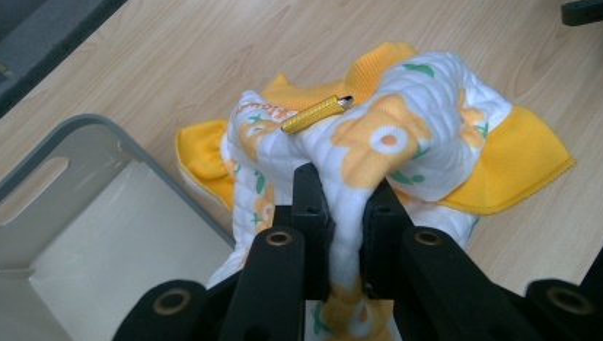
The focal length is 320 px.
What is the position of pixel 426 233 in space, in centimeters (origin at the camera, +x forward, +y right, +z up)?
(7.3, 2.9, -1.5)

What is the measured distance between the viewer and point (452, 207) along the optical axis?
11.4cm

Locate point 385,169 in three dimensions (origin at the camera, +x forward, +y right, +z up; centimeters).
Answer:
(8.4, 2.2, 0.0)

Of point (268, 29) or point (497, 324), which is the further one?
point (268, 29)

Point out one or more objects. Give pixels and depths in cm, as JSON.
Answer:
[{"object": "gold pin", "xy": [315, 112], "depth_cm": 10.7}, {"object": "cloth", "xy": [401, 133], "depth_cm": 8.6}]

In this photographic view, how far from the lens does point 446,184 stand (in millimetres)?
108

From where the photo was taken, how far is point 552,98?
0.322 metres

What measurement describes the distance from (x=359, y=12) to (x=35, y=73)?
1.295 metres

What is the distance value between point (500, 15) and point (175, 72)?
38.3cm

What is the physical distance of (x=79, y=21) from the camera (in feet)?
3.865

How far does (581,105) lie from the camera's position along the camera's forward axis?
0.317 m

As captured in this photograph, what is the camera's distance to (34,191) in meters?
0.297

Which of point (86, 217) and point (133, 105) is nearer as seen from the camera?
point (86, 217)

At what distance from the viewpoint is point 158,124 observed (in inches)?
14.24

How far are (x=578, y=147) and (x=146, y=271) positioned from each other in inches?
17.47

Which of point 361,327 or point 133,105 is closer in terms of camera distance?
point 361,327

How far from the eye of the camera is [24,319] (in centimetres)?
28.2

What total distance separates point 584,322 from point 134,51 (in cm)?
46.1
